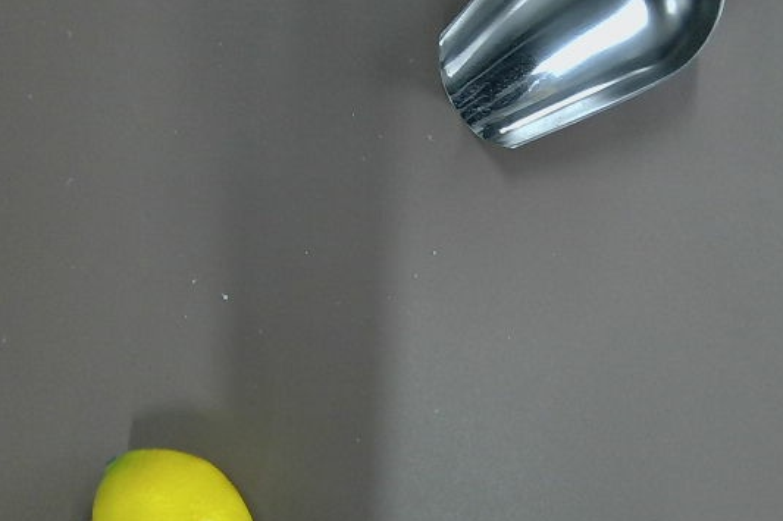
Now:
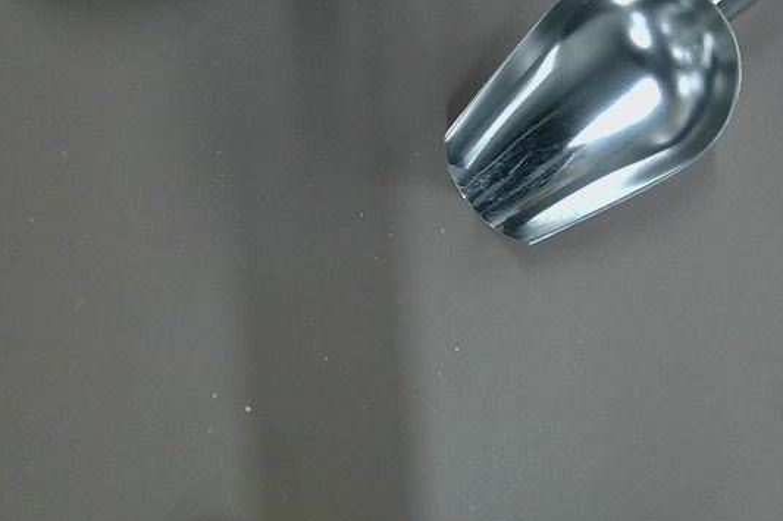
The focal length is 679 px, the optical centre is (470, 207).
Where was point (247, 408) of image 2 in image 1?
[224, 297]
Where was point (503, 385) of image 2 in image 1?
[476, 291]
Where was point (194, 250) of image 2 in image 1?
[187, 137]
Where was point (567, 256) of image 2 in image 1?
[548, 170]
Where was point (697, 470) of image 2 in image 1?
[657, 388]
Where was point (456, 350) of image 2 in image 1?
[433, 254]
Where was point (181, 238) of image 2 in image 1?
[175, 125]
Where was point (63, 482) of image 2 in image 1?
[36, 357]
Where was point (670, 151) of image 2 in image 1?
[653, 67]
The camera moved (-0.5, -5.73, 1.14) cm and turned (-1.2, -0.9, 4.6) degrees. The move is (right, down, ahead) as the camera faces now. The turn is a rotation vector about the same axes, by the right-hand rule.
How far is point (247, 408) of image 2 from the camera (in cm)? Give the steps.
Same point in image 1: (224, 297)
Lens distortion: small
Corrected for the turn = (224, 297) rotated by (1.2, 0.9, -4.6) degrees = (244, 301)
Disparity in y = 301 − 408 = -107 px
Pixels from centre = 301 − 207 = 94 px
Depth = (focal length × move down − pixels from centre × move ahead) / disparity = (679 × (-5.73) − 94 × 1.14) / (-107) = (-3890.67 − 107.16) / (-107) = -3997.83 / (-107) = 37.4 cm
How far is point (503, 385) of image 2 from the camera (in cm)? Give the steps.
Same point in image 1: (476, 291)
Lens distortion: small
Corrected for the turn = (476, 291) rotated by (1.2, 0.9, -4.6) degrees = (493, 275)
Disparity in y = 275 − 385 = -110 px
Pixels from centre = 275 − 207 = 68 px
Depth = (focal length × move down − pixels from centre × move ahead) / disparity = (679 × (-5.73) − 68 × 1.14) / (-110) = (-3890.67 − 77.52) / (-110) = -3968.19 / (-110) = 36.1 cm
